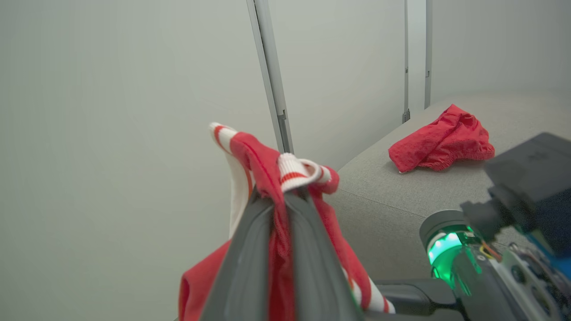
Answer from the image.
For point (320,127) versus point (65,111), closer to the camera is point (65,111).
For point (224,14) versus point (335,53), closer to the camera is point (224,14).
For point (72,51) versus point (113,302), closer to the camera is point (72,51).
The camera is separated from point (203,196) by 58.6 centimeters.
